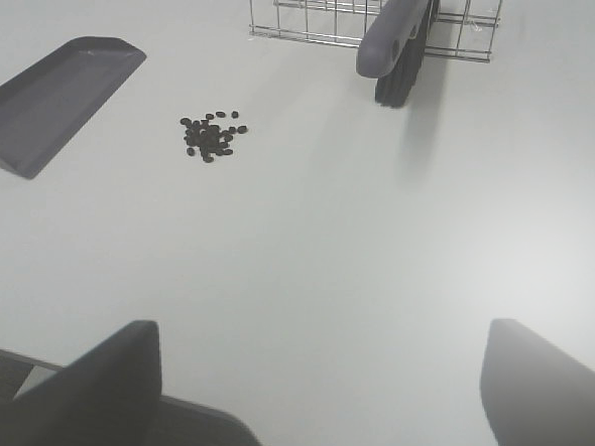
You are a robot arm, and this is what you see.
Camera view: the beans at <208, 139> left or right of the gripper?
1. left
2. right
1.

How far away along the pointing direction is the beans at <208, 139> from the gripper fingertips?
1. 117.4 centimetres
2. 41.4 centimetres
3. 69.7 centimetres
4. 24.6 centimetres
2.

